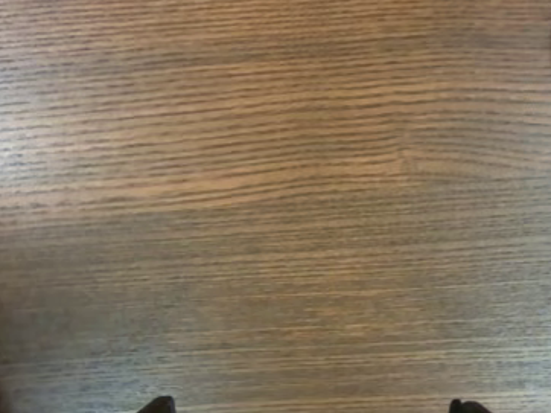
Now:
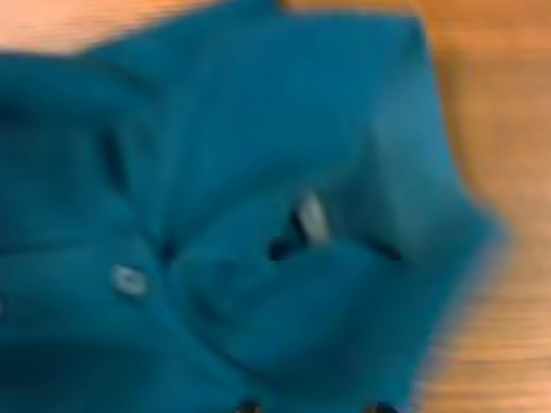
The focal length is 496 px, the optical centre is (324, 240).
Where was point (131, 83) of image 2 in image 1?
out of view
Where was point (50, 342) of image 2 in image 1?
out of view
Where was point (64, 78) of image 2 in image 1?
out of view
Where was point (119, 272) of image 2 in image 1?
out of view
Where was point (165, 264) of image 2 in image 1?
out of view
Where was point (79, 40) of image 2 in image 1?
out of view
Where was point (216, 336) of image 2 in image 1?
out of view
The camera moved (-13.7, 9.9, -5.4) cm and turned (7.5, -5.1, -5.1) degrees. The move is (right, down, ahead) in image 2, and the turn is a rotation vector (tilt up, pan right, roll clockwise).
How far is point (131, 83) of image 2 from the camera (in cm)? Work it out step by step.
Same point in image 1: out of view, so can't triangulate
Depth ≈ 25.3 cm
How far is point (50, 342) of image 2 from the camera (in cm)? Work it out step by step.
Same point in image 1: out of view, so can't triangulate
Depth ≈ 26.7 cm
